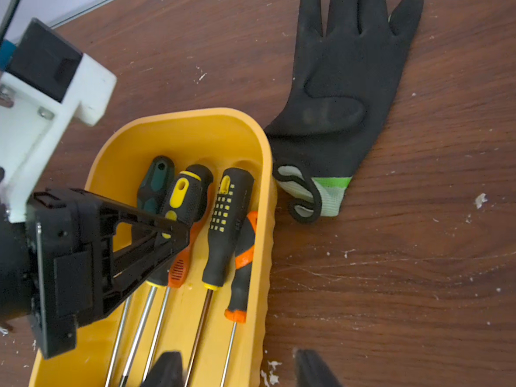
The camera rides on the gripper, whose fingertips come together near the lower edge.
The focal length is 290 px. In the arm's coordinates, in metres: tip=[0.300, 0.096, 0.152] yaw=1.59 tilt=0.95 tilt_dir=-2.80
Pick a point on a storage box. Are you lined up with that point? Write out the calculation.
Storage box: at (192, 128)
Where the gripper would land if lowered vertically: (309, 355)
Offset right in the picture ≈ -0.068 m
Offset up in the picture ≈ 0.159 m
Picture right, in the arm's axes = (cos(yaw), sin(yaw)) = (cos(1.59), sin(1.59)) = (-0.019, 1.000)
Picture up, in the arm's axes = (-sin(yaw), cos(yaw)) = (-1.000, -0.019)
Move = offset right * picture right + offset up * picture up = -0.068 * (-0.019, 1.000) + 0.159 * (-1.000, -0.019) = (-0.158, -0.071) m
Goal = tip + move = (0.300, 0.096) + (-0.158, -0.071) = (0.142, 0.025) m
Distance to move = sqrt((-0.158)^2 + (-0.071)^2) = 0.173 m
Lined up (within 0.02 m)? 0.173 >= 0.02, so no
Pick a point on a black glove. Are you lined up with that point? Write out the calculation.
Black glove: at (342, 87)
Where the gripper would land if lowered vertically: (309, 355)
Offset right in the picture ≈ 0.051 m
Offset up in the picture ≈ 0.195 m
Picture right, in the arm's axes = (cos(yaw), sin(yaw)) = (cos(1.59), sin(1.59)) = (-0.019, 1.000)
Picture up, in the arm's axes = (-sin(yaw), cos(yaw)) = (-1.000, -0.019)
Move = offset right * picture right + offset up * picture up = 0.051 * (-0.019, 1.000) + 0.195 * (-1.000, -0.019) = (-0.196, 0.047) m
Goal = tip + move = (0.300, 0.096) + (-0.196, 0.047) = (0.104, 0.143) m
Distance to move = sqrt((-0.196)^2 + 0.047^2) = 0.202 m
Lined up (within 0.02 m)? 0.202 >= 0.02, so no
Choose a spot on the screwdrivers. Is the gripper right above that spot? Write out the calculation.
Screwdrivers: at (224, 219)
Where the gripper would land if lowered vertically: (309, 355)
Offset right in the picture ≈ -0.052 m
Offset up in the picture ≈ 0.093 m
Picture right, in the arm's axes = (cos(yaw), sin(yaw)) = (cos(1.59), sin(1.59)) = (-0.019, 1.000)
Picture up, in the arm's axes = (-sin(yaw), cos(yaw)) = (-1.000, -0.019)
Move = offset right * picture right + offset up * picture up = -0.052 * (-0.019, 1.000) + 0.093 * (-1.000, -0.019) = (-0.092, -0.054) m
Goal = tip + move = (0.300, 0.096) + (-0.092, -0.054) = (0.208, 0.042) m
Distance to move = sqrt((-0.092)^2 + (-0.054)^2) = 0.107 m
Lined up (within 0.02 m)? 0.107 >= 0.02, so no
